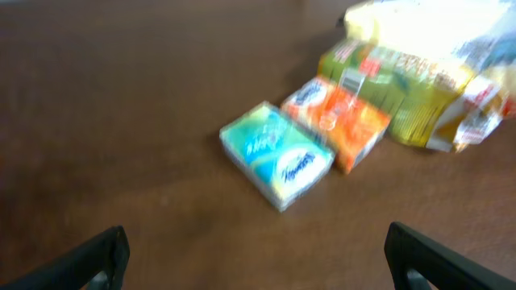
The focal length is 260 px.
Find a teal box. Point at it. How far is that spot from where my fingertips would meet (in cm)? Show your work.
Where the fingertips would meet: pixel (255, 238), depth ≈ 9.5 cm
Teal box: pixel (284, 160), depth ≈ 18.9 cm
Forward = object depth − fingertip depth = 18.9 − 9.5 = 9.4 cm
Right of the fingertips ≈ 2.0 cm
Down from the fingertips ≈ -2.3 cm
Distance = √(forward² + right² + down²) = √(9.4² + 2.0² + (-2.3)²) = 9.9 cm
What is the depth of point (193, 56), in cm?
32.1
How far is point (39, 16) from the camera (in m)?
0.411
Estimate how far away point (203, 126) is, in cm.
25.3
